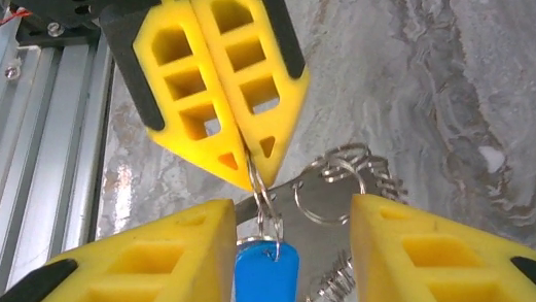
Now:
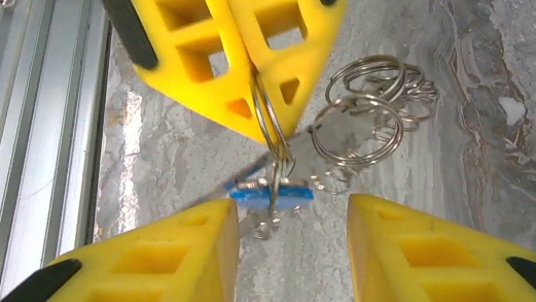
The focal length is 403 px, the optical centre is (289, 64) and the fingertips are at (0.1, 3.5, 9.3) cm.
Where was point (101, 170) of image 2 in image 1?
[97, 234]
